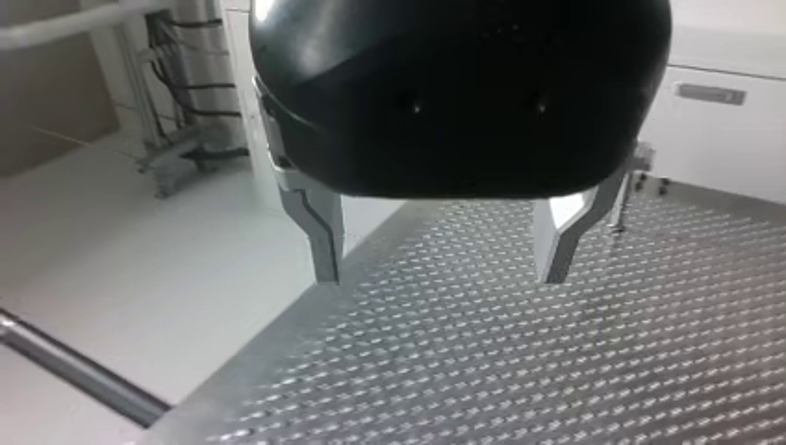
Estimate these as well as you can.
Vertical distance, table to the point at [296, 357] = 0.0 cm.
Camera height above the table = 36.7 cm.
